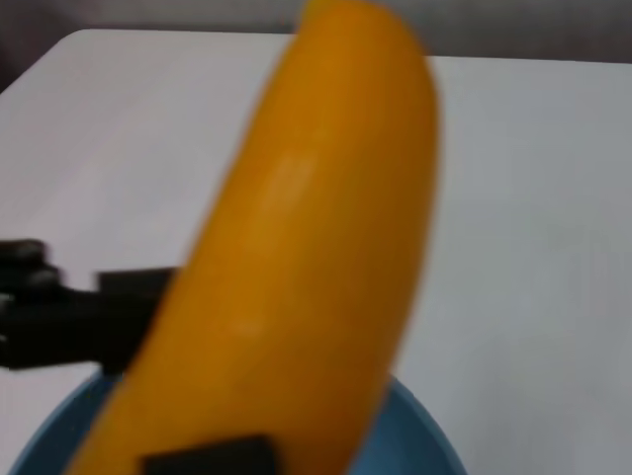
Tell me the distance from the viewpoint to pixel (454, 24). Use m.
Answer: 0.516 m
Depth-wise, which is further back, pixel (451, 115) or pixel (470, 398)?
Answer: Pixel (451, 115)
Please tell me the depth of pixel (623, 190) as seen from the camera. Use m.
Answer: 0.350 m
